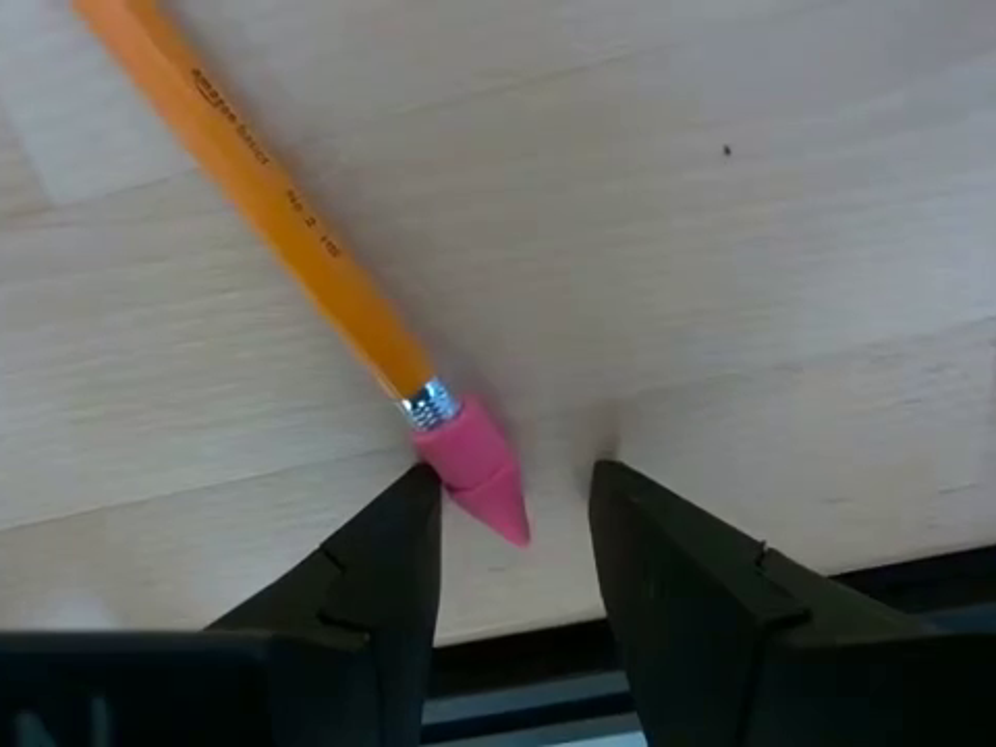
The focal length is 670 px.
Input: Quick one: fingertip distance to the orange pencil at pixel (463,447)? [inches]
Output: 0.7
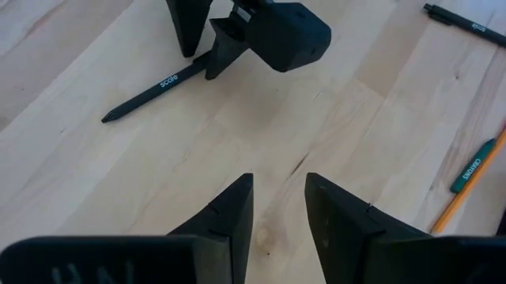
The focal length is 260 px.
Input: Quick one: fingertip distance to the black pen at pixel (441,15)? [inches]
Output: 14.2
